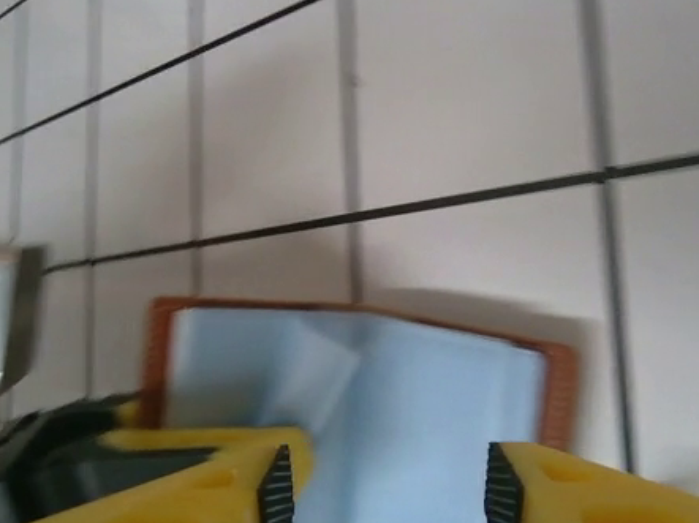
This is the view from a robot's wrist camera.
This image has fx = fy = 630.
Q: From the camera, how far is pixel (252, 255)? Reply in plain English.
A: 287mm.
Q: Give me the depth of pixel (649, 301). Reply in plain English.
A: Maybe 179mm.
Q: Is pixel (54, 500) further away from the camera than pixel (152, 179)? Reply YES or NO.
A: NO
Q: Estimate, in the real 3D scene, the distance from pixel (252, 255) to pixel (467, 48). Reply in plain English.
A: roughly 131mm
